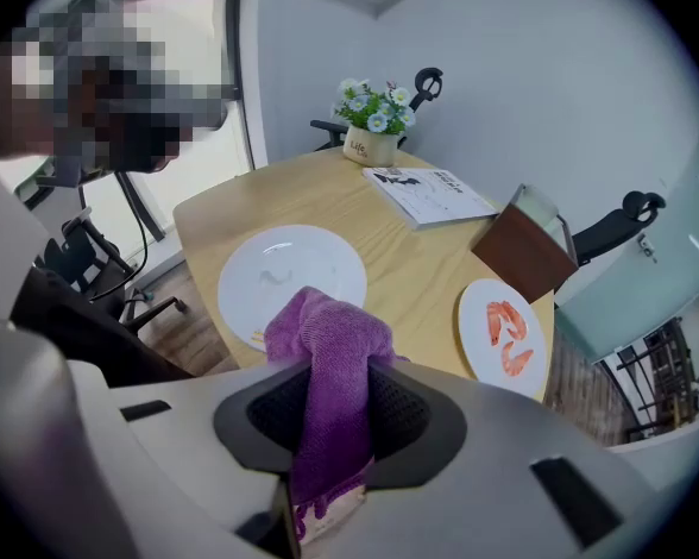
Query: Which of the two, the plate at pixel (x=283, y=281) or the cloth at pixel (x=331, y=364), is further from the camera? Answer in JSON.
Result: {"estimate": "plate"}
